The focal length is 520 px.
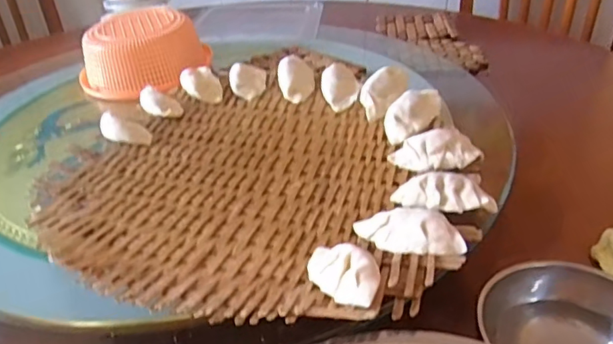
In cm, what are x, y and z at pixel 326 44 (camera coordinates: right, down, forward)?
(3.0, -19.2, 77.8)

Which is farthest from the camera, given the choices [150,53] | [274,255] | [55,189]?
[150,53]

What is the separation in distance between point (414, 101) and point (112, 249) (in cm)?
30.1

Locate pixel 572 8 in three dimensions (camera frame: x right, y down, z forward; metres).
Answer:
(0.624, -0.385, 1.229)

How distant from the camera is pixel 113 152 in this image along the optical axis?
0.509 metres

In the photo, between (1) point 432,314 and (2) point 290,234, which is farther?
(1) point 432,314

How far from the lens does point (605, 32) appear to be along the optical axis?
4.350 ft

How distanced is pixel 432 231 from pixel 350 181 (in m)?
0.114

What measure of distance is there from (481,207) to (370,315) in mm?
157

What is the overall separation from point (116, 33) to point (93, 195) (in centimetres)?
29.3

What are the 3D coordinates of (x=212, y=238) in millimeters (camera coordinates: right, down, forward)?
(-70, 49, 381)

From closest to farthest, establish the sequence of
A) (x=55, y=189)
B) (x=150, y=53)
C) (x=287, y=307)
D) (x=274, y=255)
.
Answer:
(x=287, y=307) < (x=274, y=255) < (x=55, y=189) < (x=150, y=53)

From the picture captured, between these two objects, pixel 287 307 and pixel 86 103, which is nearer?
pixel 287 307

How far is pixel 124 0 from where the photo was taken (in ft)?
3.242

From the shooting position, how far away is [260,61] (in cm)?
70.0

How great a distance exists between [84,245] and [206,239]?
0.282 ft

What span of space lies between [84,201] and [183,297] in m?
0.165

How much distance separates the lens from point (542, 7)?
123.7 cm

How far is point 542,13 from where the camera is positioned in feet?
4.091

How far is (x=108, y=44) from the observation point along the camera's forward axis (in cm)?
63.3

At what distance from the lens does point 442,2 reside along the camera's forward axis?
52.65 inches

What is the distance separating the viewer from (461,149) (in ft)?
1.494
